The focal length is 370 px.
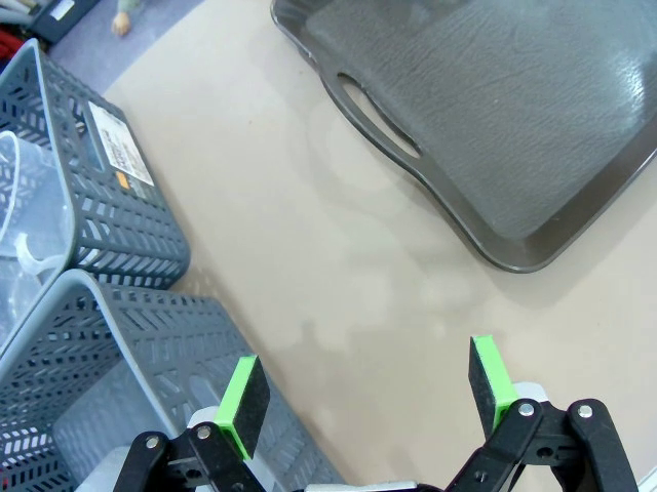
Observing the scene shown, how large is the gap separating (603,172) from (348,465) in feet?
0.910

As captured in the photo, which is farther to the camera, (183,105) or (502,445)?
(183,105)

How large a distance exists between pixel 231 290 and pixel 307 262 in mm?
62

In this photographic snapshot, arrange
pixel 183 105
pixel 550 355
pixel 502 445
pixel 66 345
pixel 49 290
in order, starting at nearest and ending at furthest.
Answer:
pixel 502 445, pixel 49 290, pixel 66 345, pixel 550 355, pixel 183 105

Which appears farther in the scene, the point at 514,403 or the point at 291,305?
the point at 291,305

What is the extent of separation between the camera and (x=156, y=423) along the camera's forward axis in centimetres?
26.5

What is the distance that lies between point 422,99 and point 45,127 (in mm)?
343

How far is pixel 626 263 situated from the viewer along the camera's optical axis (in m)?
0.207

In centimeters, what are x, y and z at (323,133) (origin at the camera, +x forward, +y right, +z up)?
(26.3, -0.5, 8.6)

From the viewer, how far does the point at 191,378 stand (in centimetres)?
17.1

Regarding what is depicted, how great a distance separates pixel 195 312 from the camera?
0.223 meters

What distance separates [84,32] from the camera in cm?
165.8

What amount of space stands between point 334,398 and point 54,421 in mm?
315

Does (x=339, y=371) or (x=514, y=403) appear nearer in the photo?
(x=514, y=403)

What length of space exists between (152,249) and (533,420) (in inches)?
8.83

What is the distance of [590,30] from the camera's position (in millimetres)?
219

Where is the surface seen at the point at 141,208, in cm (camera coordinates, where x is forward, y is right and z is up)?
(23.3, -13.1, 3.0)

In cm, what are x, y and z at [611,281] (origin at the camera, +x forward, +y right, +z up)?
(20.9, 19.7, -2.1)

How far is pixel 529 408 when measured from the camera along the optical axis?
89 mm

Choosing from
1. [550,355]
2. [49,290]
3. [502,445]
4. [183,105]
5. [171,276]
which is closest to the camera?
[502,445]

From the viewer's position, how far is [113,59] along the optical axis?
60.60 inches

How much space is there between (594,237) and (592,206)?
3.2 cm

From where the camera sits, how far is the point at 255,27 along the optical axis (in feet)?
0.941
